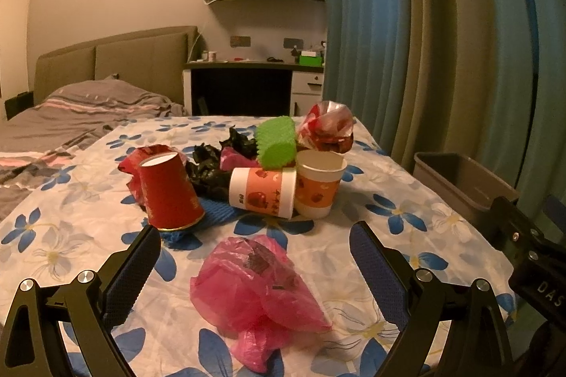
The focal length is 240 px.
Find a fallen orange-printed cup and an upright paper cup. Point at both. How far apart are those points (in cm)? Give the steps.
Fallen orange-printed cup: pixel (261, 192), depth ≈ 29.3 cm
Upright paper cup: pixel (320, 181), depth ≈ 29.5 cm
Offset across the image ≈ 7.5 cm
Depth offset = 29.5 - 29.3 = 0.2 cm
Total distance = sqrt(offset across the image^2 + depth offset^2) = sqrt(7.5^2 + 0.2^2) = 7.5 cm
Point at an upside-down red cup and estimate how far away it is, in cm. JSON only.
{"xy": [169, 192], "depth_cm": 26.3}
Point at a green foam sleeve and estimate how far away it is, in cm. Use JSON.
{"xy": [276, 142], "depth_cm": 29.6}
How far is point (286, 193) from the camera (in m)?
0.285
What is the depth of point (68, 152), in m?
0.737
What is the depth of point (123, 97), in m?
1.520
